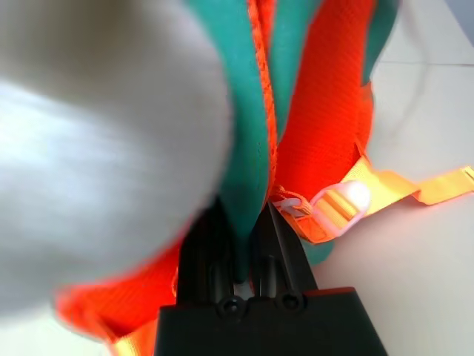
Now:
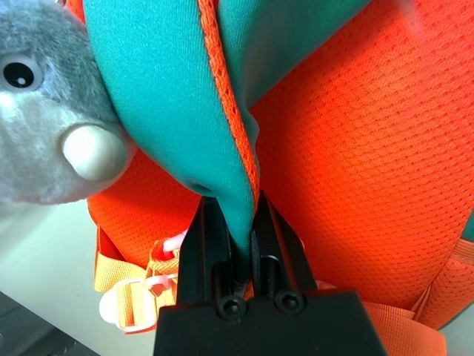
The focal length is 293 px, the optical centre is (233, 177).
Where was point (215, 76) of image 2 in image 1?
moved
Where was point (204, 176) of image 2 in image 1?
moved
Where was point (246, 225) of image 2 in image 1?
moved
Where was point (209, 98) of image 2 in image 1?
moved
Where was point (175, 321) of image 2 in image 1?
on the gripper
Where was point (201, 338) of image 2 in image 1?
on the gripper
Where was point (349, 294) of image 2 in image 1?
on the gripper
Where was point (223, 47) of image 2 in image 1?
moved
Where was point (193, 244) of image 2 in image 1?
on the gripper
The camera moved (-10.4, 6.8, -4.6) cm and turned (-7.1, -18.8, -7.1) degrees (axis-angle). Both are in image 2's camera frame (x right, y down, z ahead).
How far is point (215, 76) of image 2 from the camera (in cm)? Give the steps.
Same point in image 1: it moved, so can't triangulate
Estimated depth ≈ 7.1 cm
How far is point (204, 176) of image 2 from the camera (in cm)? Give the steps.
Same point in image 1: it moved, so can't triangulate
Estimated depth ≈ 8.4 cm
